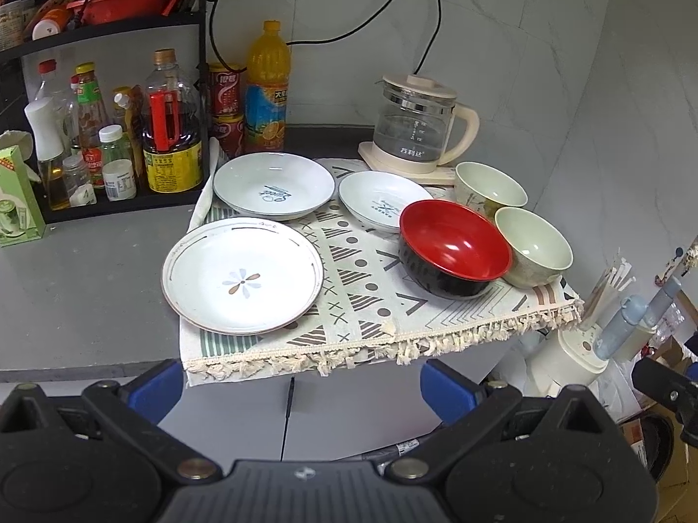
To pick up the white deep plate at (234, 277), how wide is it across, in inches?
Approximately 7.8 inches.
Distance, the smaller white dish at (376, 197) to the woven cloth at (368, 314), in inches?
Approximately 10.5 inches.
